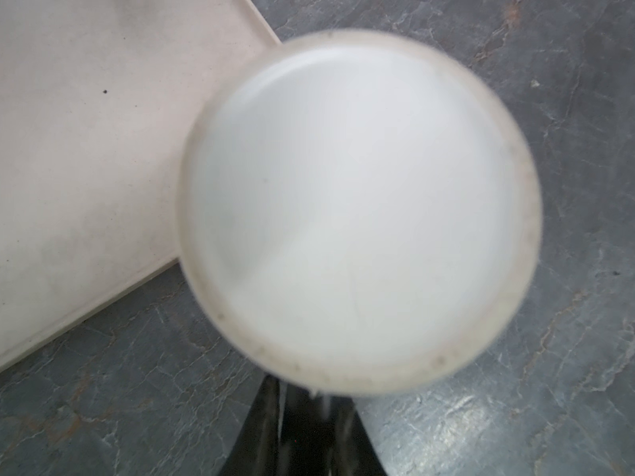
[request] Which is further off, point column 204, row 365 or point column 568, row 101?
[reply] Point column 568, row 101 is further.
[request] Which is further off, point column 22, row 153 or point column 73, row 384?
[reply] Point column 22, row 153 is further.
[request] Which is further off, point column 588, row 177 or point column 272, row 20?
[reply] Point column 272, row 20 is further.
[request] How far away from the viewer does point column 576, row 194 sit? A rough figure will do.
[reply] Estimated at 16 centimetres.
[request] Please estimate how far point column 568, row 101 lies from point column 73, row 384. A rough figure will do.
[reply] Looks like 33 centimetres.
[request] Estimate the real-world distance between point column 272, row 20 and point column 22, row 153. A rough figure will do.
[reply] roughly 18 centimetres
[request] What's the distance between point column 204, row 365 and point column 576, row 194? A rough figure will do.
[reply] 23 centimetres
